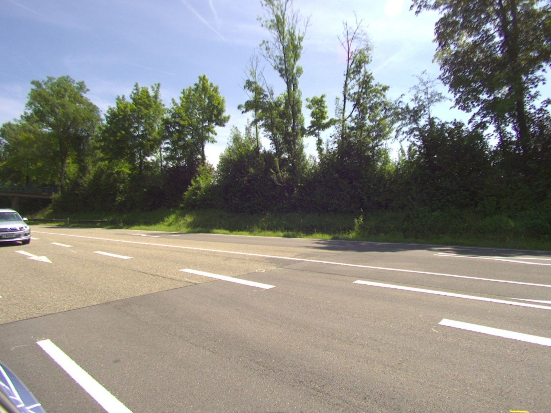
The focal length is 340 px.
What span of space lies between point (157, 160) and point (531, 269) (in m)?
37.5

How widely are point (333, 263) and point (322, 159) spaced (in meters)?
15.3

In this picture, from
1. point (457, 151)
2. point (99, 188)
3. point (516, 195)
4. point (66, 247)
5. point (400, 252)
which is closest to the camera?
point (400, 252)

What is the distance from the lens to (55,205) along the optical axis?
54161mm

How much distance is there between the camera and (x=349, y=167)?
21.5 metres

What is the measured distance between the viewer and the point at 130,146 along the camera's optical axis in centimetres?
3518

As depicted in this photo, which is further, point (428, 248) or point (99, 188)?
point (99, 188)

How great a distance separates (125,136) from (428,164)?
2956 centimetres

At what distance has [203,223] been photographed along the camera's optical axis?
95.4ft

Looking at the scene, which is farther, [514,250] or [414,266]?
[514,250]

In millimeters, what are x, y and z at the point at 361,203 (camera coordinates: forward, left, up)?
(21058, -5248, 176)

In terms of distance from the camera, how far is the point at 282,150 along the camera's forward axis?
27091 millimetres

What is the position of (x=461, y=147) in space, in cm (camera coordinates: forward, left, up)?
(1794, -976, 300)

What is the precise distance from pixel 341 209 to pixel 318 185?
276 cm

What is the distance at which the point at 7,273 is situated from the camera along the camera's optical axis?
27.9 ft

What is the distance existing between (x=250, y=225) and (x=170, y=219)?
11.1m

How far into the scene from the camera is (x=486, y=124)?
1706cm

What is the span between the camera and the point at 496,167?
16881 millimetres

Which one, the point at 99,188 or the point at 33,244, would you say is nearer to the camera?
the point at 33,244

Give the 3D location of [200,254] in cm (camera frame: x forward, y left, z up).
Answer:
(1145, 251, -157)

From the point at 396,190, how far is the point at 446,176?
103 inches

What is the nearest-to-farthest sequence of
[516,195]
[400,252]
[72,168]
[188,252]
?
1. [400,252]
2. [188,252]
3. [516,195]
4. [72,168]

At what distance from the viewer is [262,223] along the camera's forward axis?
24756mm
